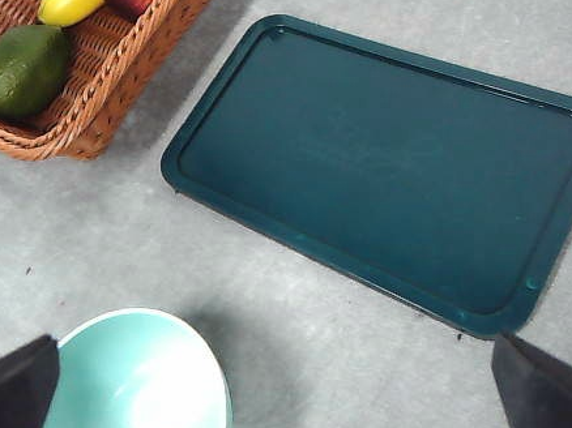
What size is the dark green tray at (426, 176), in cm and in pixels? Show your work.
True span: about 27.0 cm
Opposite edges: (221, 69), (565, 235)
Span in pixels = sqrt((565 - 221)^2 + (235 - 69)^2) = 382 px
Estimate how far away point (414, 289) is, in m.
0.35
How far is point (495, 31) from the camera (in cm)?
41.5
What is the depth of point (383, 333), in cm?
34.7
